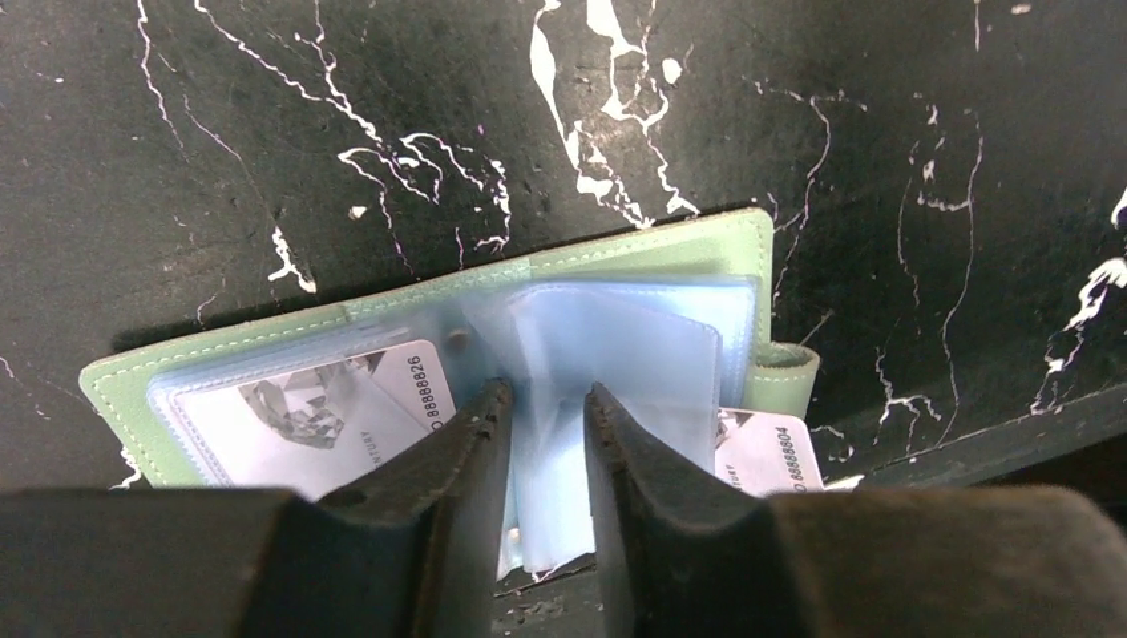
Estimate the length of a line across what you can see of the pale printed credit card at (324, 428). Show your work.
True size ≈ 6.0 cm
Edges: (197, 458), (451, 400)
Size in pixels = sqrt((451 - 197)^2 + (458 - 400)^2) = 261 px
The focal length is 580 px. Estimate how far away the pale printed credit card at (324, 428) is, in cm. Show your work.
Distance from the camera = focal length * true size / size in pixels = 580 * 6.0 / 261 = 13.3 cm
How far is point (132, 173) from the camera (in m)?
0.11
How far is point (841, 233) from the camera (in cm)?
14.5
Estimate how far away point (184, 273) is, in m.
0.12
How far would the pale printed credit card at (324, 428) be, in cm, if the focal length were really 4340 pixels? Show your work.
Distance from the camera = focal length * true size / size in pixels = 4340 * 6.0 / 261 = 99.8 cm
